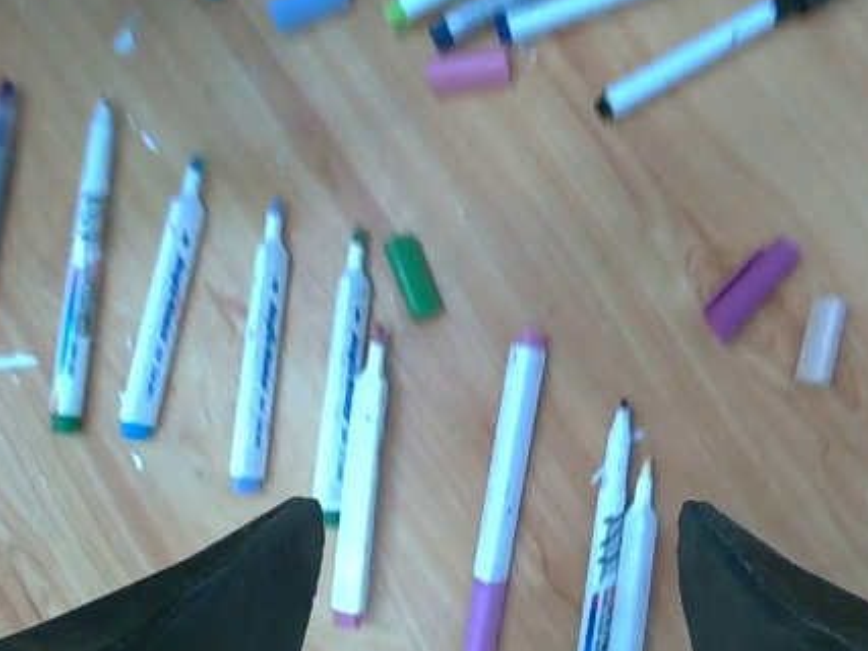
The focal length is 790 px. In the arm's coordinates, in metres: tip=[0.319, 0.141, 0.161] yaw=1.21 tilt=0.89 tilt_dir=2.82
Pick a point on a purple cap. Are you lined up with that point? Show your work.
Purple cap: at (761, 275)
Where the gripper would land if it went straight down: (535, 478)
Error right in the picture ~ 0.080 m
Error up in the picture ~ 0.073 m
Picture right, in the arm's axes = (cos(yaw), sin(yaw)) = (cos(1.21), sin(1.21)) = (0.353, 0.936)
Picture up, in the arm's axes = (-sin(yaw), cos(yaw)) = (-0.936, 0.353)
Move = error right * picture right + error up * picture up = 0.080 * (0.353, 0.936) + 0.073 * (-0.936, 0.353) = (-0.040, 0.101) m
New position = tip + move = (0.319, 0.141) + (-0.040, 0.101) = (0.279, 0.242) m
Length of the move = sqrt((-0.040)**2 + 0.101**2) = 0.109 m
Lined up (within 0.02 m)? 0.109 >= 0.02, so no
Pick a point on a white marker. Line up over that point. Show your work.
White marker: at (177, 255)
Where the gripper would land if it went straight down: (535, 478)
Error right in the picture ~ -0.136 m
Error up in the picture ~ 0.085 m
Picture right, in the arm's axes = (cos(yaw), sin(yaw)) = (cos(1.21), sin(1.21)) = (0.353, 0.936)
Picture up, in the arm's axes = (-sin(yaw), cos(yaw)) = (-0.936, 0.353)
Move = error right * picture right + error up * picture up = -0.136 * (0.353, 0.936) + 0.085 * (-0.936, 0.353) = (-0.128, -0.097) m
New position = tip + move = (0.319, 0.141) + (-0.128, -0.097) = (0.191, 0.044) m
Length of the move = sqrt((-0.128)**2 + (-0.097)**2) = 0.161 m
Already lined up (within 0.02 m)? 0.161 >= 0.02, so no
